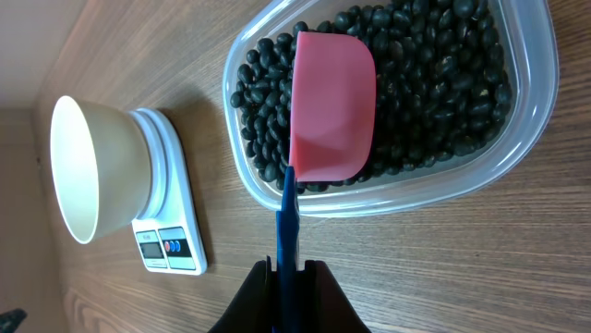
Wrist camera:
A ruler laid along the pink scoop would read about 6.5 cm.
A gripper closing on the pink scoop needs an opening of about 3.6 cm.
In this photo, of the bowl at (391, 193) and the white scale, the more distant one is the white scale.
